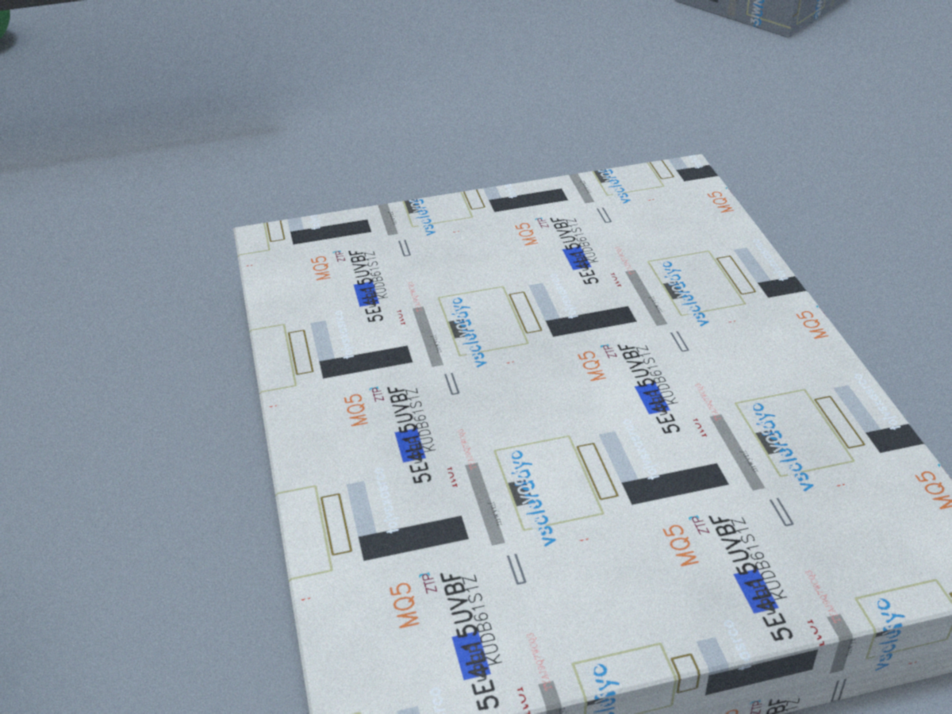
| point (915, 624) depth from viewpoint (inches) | 11 |
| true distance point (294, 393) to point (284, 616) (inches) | 3 |
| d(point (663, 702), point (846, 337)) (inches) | 7 |
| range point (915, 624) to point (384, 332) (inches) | 7 |
